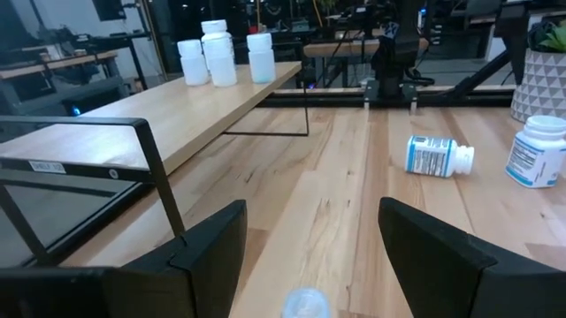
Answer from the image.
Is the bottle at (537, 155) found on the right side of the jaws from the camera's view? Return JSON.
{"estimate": true}
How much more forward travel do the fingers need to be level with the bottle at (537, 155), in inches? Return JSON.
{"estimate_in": 9.2}
